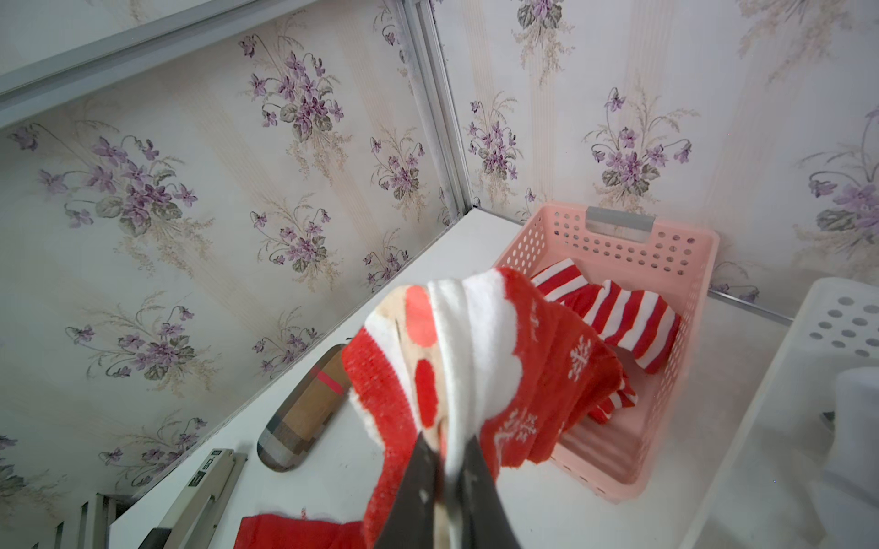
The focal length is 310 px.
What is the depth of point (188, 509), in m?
0.335
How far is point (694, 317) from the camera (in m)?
0.287
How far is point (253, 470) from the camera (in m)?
0.388
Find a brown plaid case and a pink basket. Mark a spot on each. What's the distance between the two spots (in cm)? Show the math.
Brown plaid case: pixel (297, 424), depth ~ 37.8 cm
Pink basket: pixel (605, 454), depth ~ 29.9 cm
Gap across the image ~ 33.7 cm
Depth gap = 37.8 - 29.9 = 7.9 cm
Straight-line distance = sqrt(gap across the image**2 + depth gap**2) = sqrt(33.7**2 + 7.9**2) = 34.6 cm
